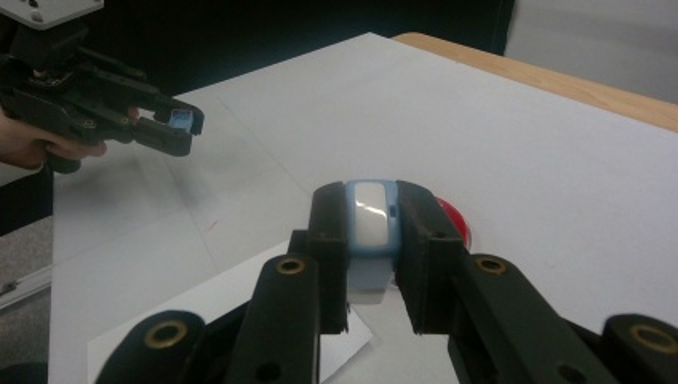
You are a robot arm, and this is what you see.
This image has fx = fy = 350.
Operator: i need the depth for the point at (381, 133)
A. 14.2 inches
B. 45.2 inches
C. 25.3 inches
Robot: A
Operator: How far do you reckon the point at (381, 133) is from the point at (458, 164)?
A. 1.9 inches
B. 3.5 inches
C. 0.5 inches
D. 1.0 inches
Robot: B
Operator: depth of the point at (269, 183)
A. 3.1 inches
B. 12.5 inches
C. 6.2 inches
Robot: B
